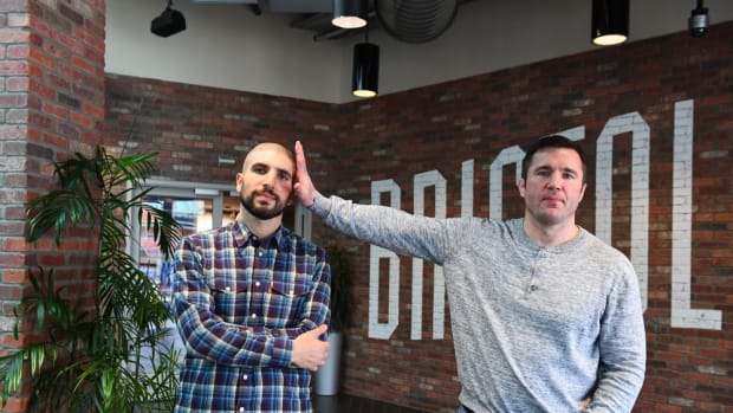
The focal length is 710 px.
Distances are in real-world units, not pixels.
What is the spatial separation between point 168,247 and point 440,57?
386 cm

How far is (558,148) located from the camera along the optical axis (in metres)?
1.94

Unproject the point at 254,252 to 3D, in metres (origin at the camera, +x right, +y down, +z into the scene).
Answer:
(-0.34, 0.14, 2.20)

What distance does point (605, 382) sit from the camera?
1854 millimetres

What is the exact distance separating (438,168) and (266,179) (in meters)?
4.80

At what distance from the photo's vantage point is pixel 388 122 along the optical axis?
287 inches

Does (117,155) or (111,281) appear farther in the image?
(117,155)

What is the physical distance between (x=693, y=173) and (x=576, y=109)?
43.7 inches

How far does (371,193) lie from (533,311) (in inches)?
218

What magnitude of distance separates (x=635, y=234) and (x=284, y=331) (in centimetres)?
385

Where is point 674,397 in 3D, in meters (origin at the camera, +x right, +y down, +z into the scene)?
(2.15, 1.33, 4.99)

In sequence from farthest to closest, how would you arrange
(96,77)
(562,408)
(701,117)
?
(701,117) > (96,77) > (562,408)

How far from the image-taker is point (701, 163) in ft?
16.3

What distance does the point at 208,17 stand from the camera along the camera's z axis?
7156 millimetres

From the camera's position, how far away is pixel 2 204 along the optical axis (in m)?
2.90

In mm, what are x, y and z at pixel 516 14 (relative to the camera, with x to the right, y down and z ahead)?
(1316, -1686, 6281)

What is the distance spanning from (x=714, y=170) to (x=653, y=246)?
0.68 m

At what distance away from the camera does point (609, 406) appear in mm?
1803

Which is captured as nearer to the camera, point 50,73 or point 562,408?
point 562,408

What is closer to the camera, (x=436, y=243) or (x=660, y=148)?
(x=436, y=243)

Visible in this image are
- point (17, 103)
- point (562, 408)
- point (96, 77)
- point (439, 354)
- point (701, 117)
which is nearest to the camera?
point (562, 408)

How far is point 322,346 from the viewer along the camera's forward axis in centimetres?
212

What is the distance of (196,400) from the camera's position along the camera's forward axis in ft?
6.82
